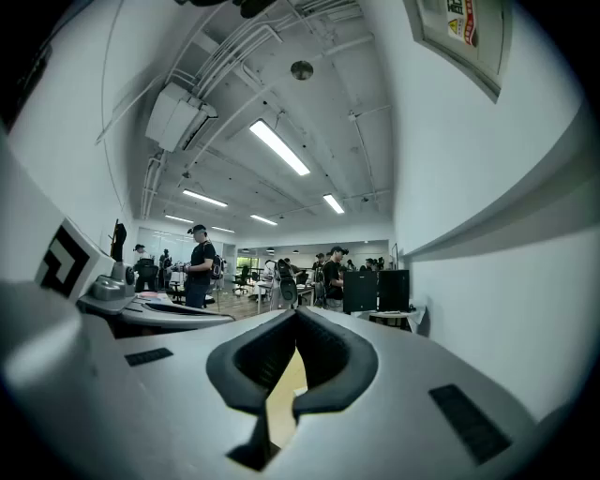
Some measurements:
From where this photo was taken, how far away is point (x=259, y=201)? Tell me briefly.
I'd estimate 15.9 feet.
More than 10 feet between the camera and point (x=366, y=216)? Return a boolean.
true
Distance from camera to point (x=205, y=175): does it exceed 20 feet? Return a boolean.
false
Say the depth of point (x=217, y=171). Tell me briefly.
It's about 10.4 feet away.
point (x=177, y=172) vs point (x=415, y=171), which is further away
Tell me briefly.
Point (x=177, y=172) is the farther one.
From this vantage point, how far off is point (x=342, y=188)? Tell me briefly.
Point (x=342, y=188) sits about 11.1 feet away.
Calculate the distance from point (x=217, y=171) to point (x=366, y=216). Tell me briefly.
approx 15.5 feet
